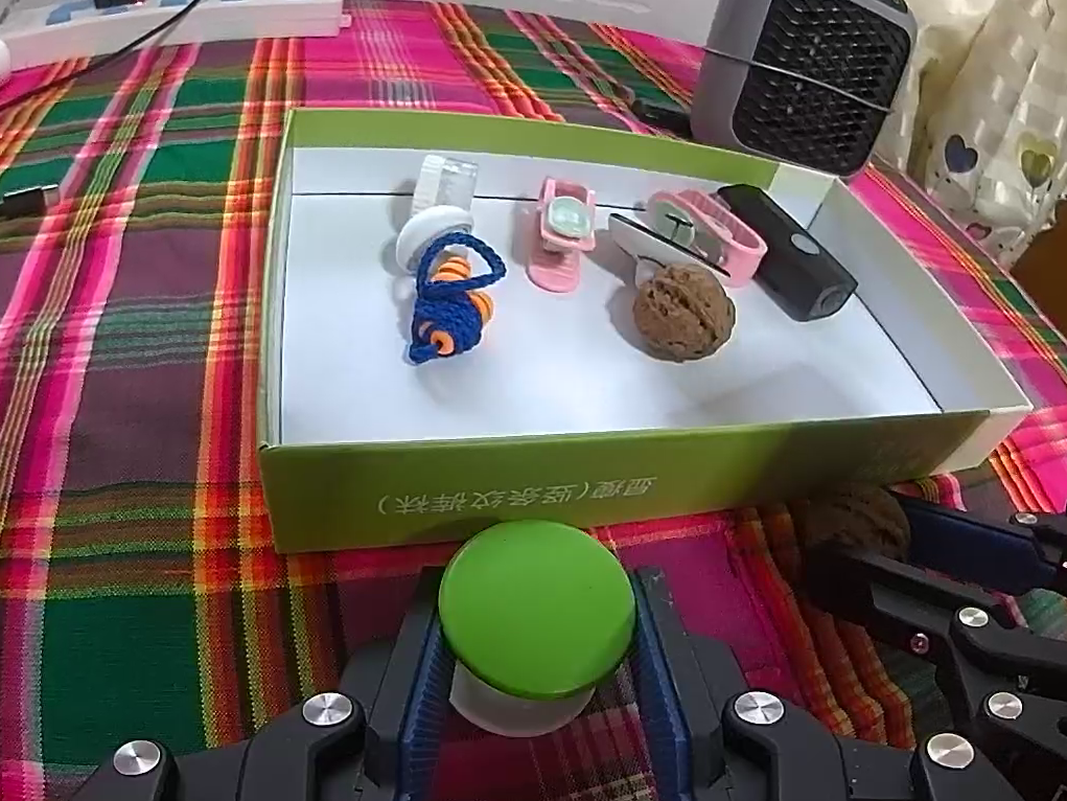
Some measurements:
1. Which side of the frame, right or left, would you cut away to lose the grey fan heater while keeping the green lid?
Options: right | left
right
2. Suppose a depth sensor read the black remote as exactly as far away as the green lid, and the reading for the green lid was accurate. Was the reading for the black remote too low or too high?
Options: too high | too low
too low
3. If a function returns true when its first argument is nearer the camera, does `check(the grey fan heater, the green lid)` return true?
Options: yes | no
no
4. Which direction would be a mistaken instruction for sliding from the grey fan heater over to the green lid in this image, right or left?
Options: left | right
right
